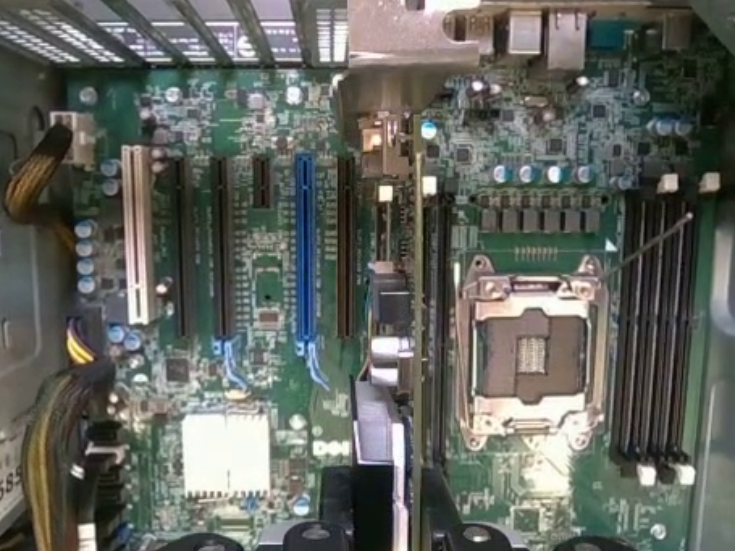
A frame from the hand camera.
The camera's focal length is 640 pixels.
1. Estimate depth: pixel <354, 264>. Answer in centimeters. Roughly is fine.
32 centimeters, roughly.
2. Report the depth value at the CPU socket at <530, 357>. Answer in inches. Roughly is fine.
13 inches.
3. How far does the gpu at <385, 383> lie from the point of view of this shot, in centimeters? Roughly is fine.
Approximately 16 centimeters.
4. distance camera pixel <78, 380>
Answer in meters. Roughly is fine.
Estimated at 0.25 meters.
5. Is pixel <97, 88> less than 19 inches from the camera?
yes
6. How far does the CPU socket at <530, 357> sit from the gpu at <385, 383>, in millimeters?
That's roughly 183 millimeters.
